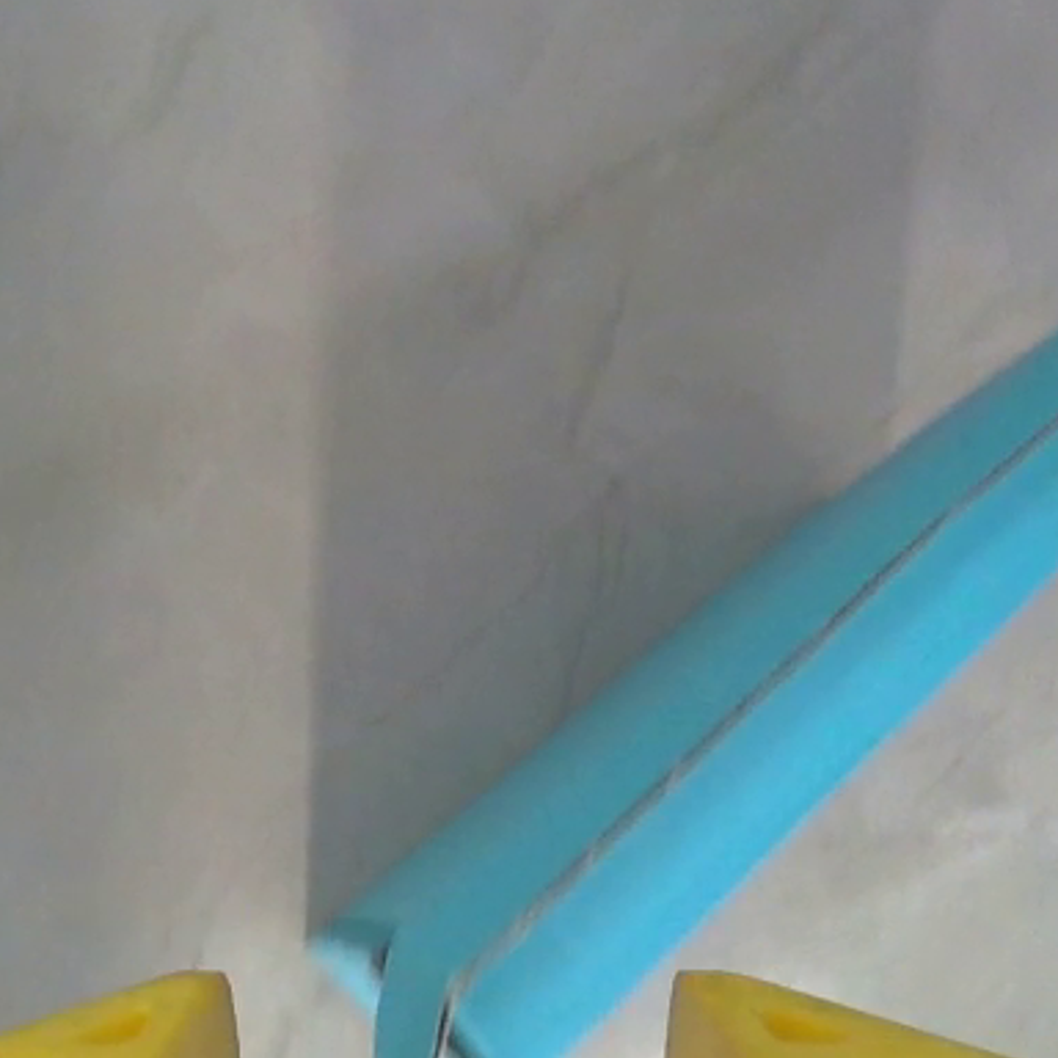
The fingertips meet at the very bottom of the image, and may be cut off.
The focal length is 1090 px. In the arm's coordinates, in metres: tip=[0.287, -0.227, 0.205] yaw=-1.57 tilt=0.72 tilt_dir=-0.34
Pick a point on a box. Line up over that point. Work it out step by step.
Box: pixel (819, 673)
Spot straight below the gripper: (238, 916)
Error right in the picture ≈ 0.079 m
Error up in the picture ≈ 0.044 m
Picture right, in the arm's axes = (cos(yaw), sin(yaw)) = (cos(-1.57), sin(-1.57)) = (0.001, -1.000)
Picture up, in the arm's axes = (-sin(yaw), cos(yaw)) = (1.000, 0.001)
Move = error right × picture right + error up × picture up = 0.079 × (0.001, -1.000) + 0.044 × (1.000, 0.001) = (0.044, -0.079) m
Goal = tip + move = (0.287, -0.227) + (0.044, -0.079) = (0.331, -0.306) m
Length of the move = √(0.044² + (-0.079)²) = 0.090 m
Lined up before the move (within 0.02 m)? 0.090 ≥ 0.02, so no
